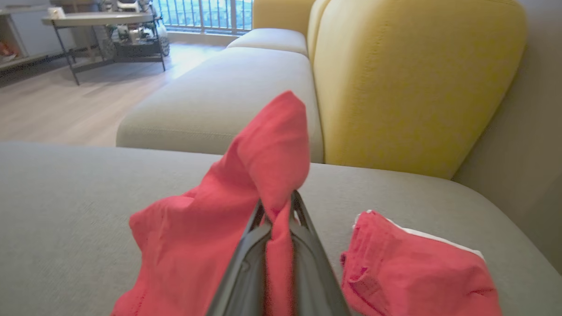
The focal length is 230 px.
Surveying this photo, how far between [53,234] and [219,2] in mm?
4003

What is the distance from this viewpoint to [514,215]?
0.404 metres

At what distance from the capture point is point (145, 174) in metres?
0.362

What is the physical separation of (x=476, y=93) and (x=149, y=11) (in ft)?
10.196

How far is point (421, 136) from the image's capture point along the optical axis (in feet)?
1.639

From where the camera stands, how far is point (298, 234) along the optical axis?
0.076 m

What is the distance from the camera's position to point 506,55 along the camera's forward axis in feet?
1.339

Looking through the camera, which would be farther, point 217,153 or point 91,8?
point 91,8

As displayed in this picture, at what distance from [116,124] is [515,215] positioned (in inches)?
65.65

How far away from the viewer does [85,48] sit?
2.540 metres

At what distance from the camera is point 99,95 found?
1.633 meters

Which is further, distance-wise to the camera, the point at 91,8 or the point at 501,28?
the point at 91,8

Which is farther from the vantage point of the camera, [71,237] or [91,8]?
[91,8]

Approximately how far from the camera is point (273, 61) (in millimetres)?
1191

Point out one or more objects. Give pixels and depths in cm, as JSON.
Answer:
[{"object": "red cloth", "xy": [211, 233], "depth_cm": 12.4}]

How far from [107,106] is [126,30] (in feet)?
5.542

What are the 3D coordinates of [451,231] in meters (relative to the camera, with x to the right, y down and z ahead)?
(0.242, 0.104, 0.318)

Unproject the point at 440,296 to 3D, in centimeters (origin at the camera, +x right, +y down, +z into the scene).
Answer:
(14.0, 12.1, 19.0)
